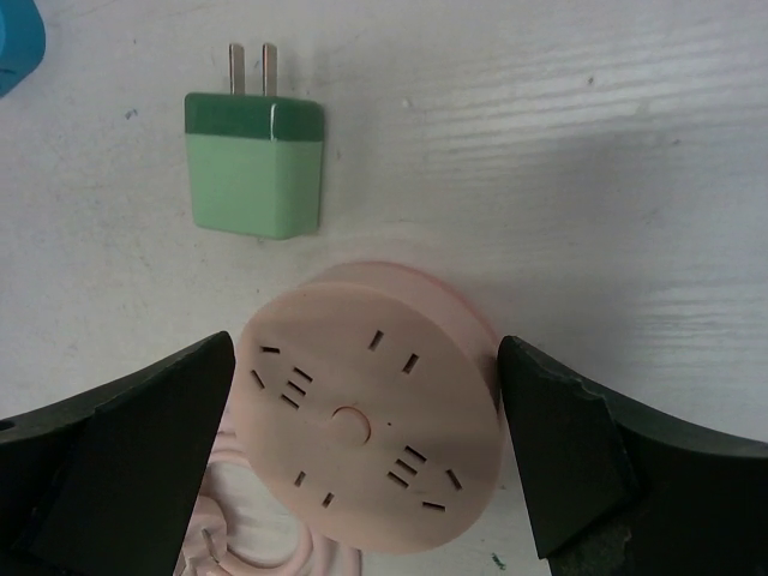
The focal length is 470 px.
> If objects are stored in an array ordered by image column, with index 0 at the left, which gets index 0: the light-blue plug or the green adapter?
The light-blue plug
> If the light-blue plug had been mistakenly moved to exactly where the green adapter is, which way would it need to go back in the image, right or left?
Left
